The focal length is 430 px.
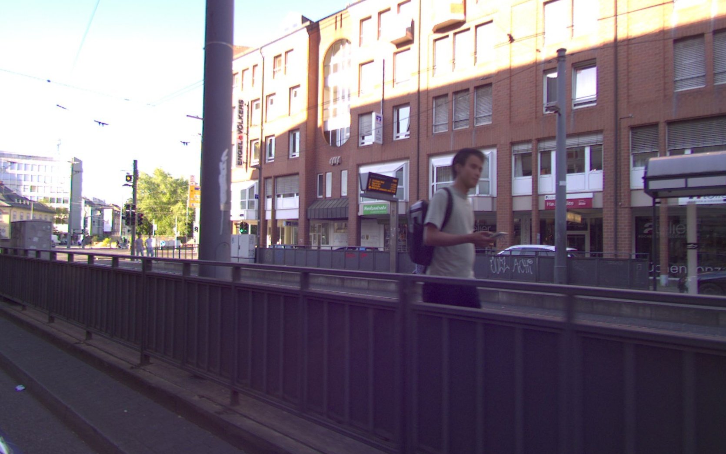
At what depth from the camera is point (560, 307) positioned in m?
9.71

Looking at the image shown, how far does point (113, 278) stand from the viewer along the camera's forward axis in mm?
15627

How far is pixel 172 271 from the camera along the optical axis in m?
20.2

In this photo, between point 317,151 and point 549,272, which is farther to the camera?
point 317,151

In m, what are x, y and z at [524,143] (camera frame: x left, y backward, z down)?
(-7.93, -21.84, -3.99)

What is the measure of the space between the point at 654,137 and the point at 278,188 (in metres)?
23.9

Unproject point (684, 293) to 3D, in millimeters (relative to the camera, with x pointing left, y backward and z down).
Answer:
(-7246, -10230, 1471)

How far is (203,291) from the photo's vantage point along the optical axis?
12.4m

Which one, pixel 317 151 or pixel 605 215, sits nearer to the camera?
pixel 605 215

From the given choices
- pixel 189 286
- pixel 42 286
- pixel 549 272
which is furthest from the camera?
pixel 189 286

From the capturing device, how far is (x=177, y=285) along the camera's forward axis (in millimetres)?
13661

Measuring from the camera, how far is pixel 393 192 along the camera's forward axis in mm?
14746

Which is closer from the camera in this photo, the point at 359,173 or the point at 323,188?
the point at 359,173

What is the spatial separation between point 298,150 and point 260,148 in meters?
4.26

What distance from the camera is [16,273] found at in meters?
6.78

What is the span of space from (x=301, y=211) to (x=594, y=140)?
19010mm

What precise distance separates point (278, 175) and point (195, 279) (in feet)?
58.9

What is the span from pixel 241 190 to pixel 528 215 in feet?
72.5

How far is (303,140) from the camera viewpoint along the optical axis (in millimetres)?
31535

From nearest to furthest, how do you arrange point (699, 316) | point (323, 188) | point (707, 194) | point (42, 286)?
point (42, 286) → point (699, 316) → point (707, 194) → point (323, 188)

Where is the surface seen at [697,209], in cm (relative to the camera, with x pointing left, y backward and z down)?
(-750, -1015, -39)

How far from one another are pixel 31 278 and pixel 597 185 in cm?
2067

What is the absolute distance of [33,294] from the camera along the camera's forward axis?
6.03m
